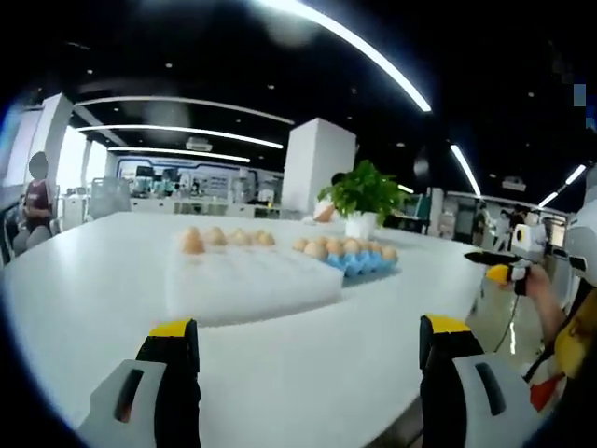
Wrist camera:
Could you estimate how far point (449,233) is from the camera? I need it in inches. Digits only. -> 204.4
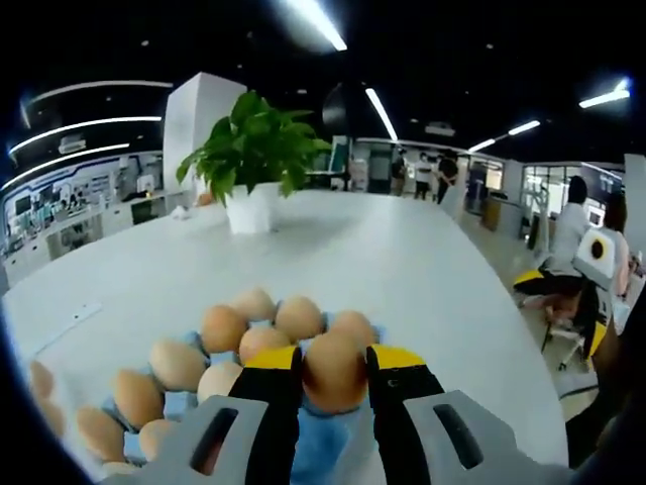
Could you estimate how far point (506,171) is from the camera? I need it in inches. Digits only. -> 174.2
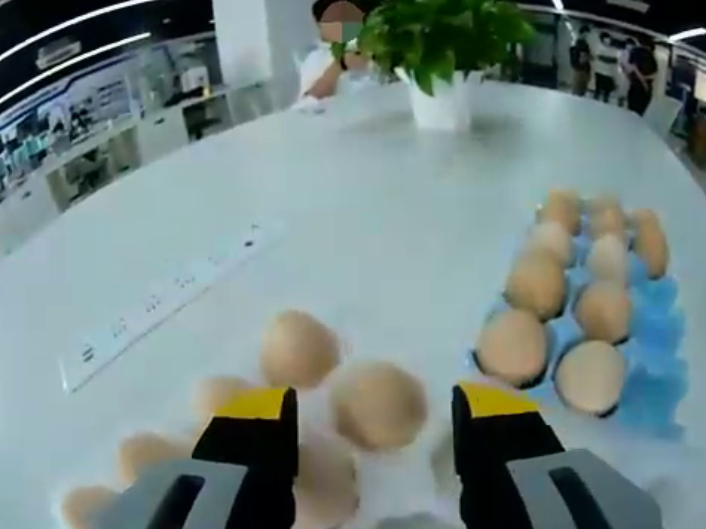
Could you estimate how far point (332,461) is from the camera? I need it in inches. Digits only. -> 4.3
